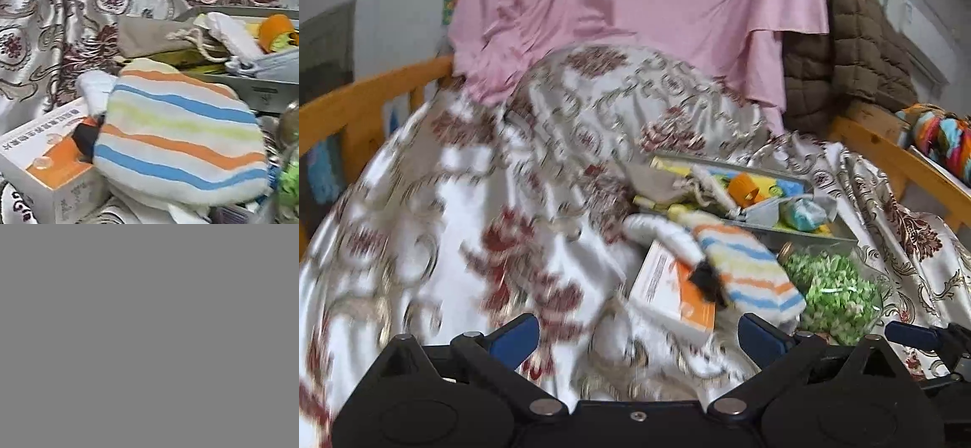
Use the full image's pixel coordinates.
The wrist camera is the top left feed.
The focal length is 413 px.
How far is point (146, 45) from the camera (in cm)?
43.8
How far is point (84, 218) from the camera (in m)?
0.279
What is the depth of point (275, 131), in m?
0.361
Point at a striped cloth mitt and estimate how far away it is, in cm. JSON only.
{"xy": [179, 138], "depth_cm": 28.5}
